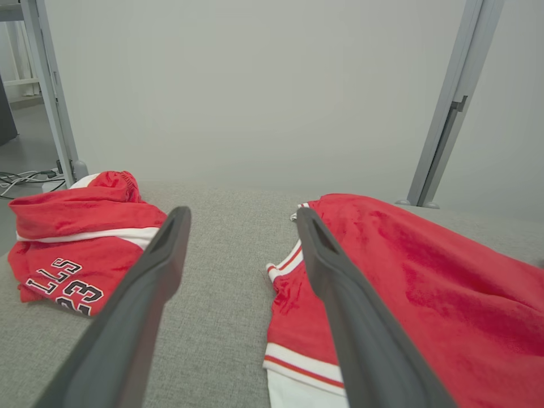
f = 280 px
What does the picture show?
It shows a gripper's two fingers above a grey surface with two red and white garments on it.
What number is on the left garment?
23
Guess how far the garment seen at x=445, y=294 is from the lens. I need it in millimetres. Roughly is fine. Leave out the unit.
253
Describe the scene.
Two pieces of red clothing with white trim lie on a grey, textured surface, one bunched up on the left and the other spread out on the right. Two dark gripper fingers reach in from the bottom of the view. Behind them are a pale, plain panel and grey metal posts, with some cables on the far left.
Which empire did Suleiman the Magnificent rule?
The Ottoman Empire
